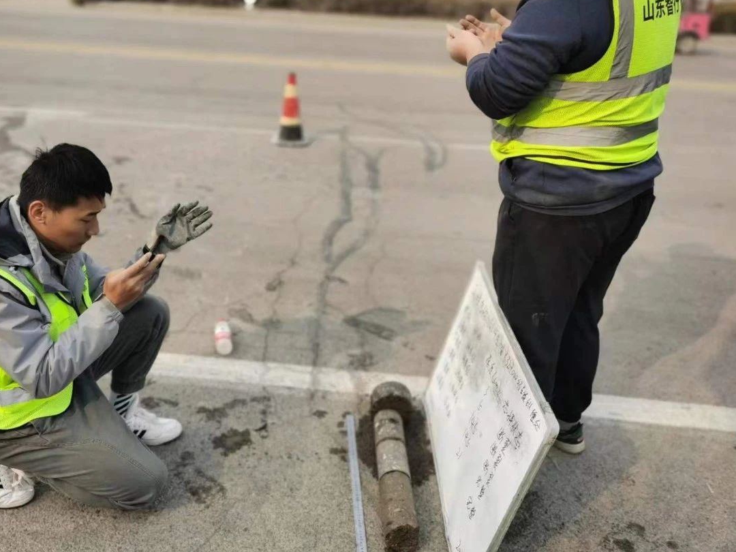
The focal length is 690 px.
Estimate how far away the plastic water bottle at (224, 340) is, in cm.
334.8
